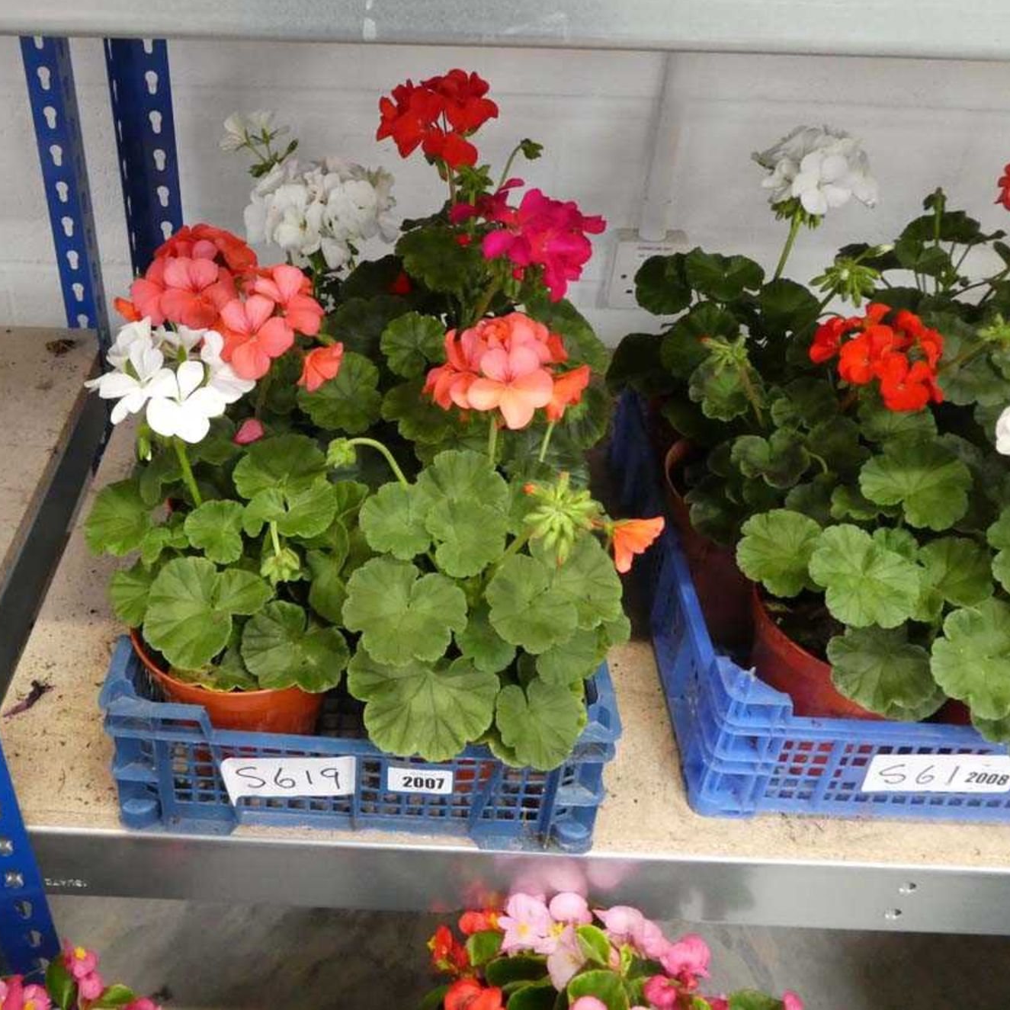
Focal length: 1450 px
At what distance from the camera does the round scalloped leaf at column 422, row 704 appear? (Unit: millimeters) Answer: 852mm
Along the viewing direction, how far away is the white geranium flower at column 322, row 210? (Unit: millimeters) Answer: 998mm
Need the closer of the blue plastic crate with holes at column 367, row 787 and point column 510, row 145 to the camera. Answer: the blue plastic crate with holes at column 367, row 787
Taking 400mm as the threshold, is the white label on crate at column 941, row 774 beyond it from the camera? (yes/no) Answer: yes
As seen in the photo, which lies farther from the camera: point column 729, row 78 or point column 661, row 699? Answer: point column 729, row 78
